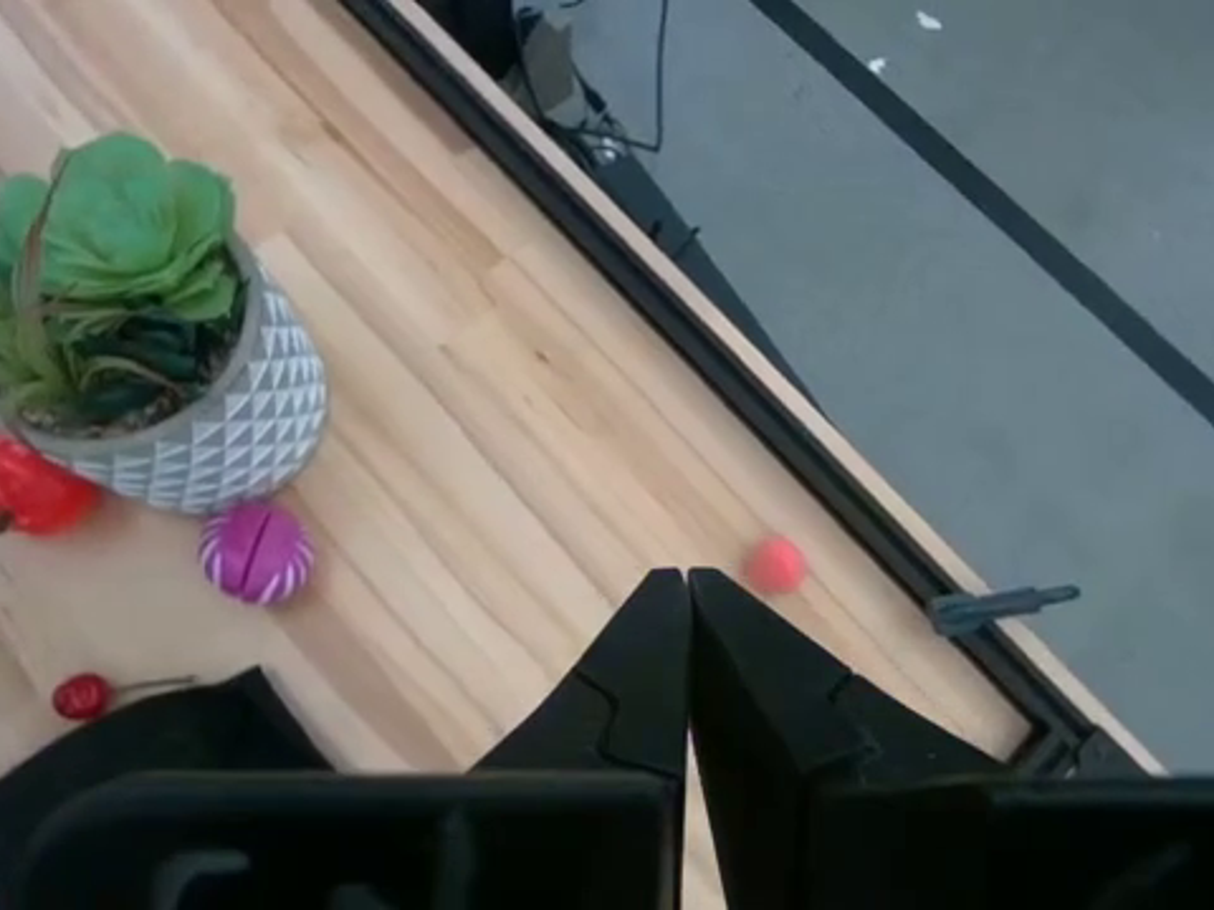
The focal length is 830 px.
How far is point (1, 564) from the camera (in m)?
0.436
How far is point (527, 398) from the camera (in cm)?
49.0
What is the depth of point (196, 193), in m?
0.343
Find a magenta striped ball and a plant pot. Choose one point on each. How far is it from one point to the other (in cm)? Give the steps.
Magenta striped ball: pixel (254, 539), depth ≈ 41.2 cm
Plant pot: pixel (231, 446), depth ≈ 38.2 cm
Offset across the image ≈ 4.6 cm
Depth offset = 41.2 - 38.2 = 3.0 cm
Straight-line distance = sqrt(offset across the image^2 + depth offset^2) = sqrt(4.6^2 + 3.0^2) = 5.5 cm
